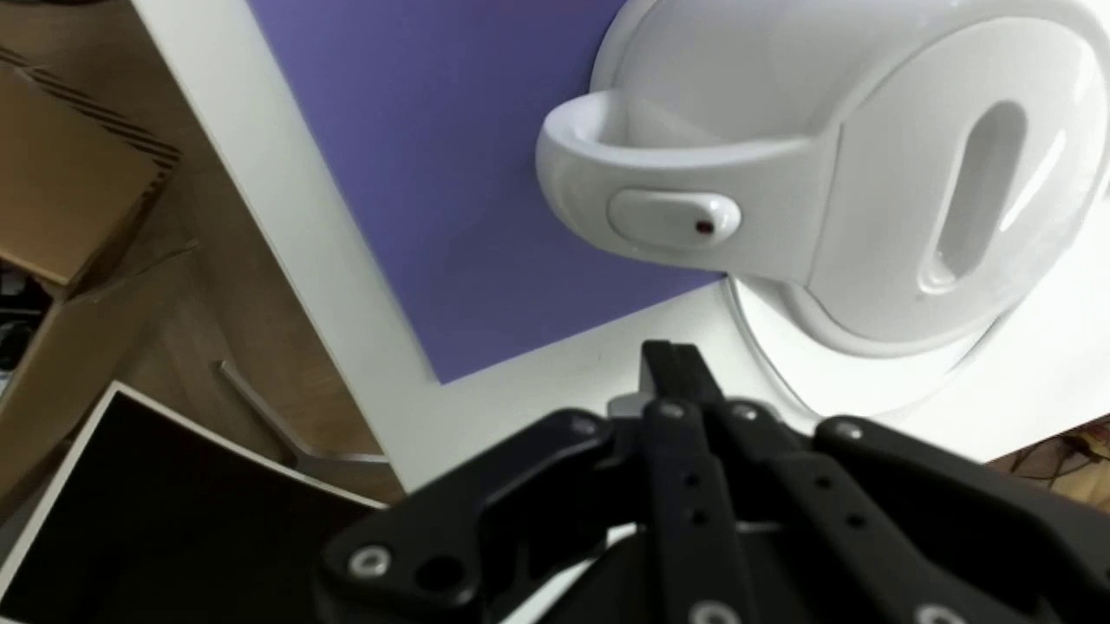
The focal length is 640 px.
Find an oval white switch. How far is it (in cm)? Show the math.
Position in the image: (664, 218)
Edges: (607, 218), (740, 225)
Apparent size = √((740 − 607)² + (225 − 218)²) = 133 px
Actual size ≈ 3.9 cm
Distance = focal length × actual size ÷ apparent size = 640 × 3.9 ÷ 133 = 18.8 cm
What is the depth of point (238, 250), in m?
1.032
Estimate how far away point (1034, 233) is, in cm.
20.7
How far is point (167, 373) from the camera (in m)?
1.095
